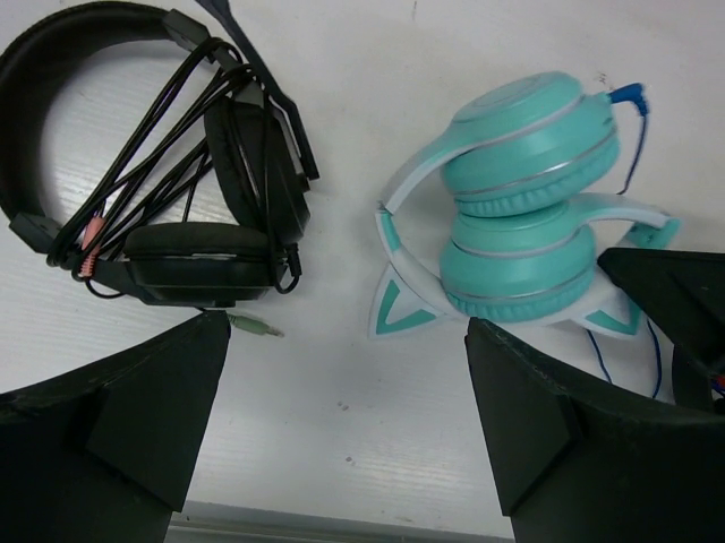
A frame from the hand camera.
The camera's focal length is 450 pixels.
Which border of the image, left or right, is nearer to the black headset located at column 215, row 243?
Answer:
Left
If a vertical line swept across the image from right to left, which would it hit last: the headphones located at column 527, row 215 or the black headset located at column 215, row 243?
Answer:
The black headset
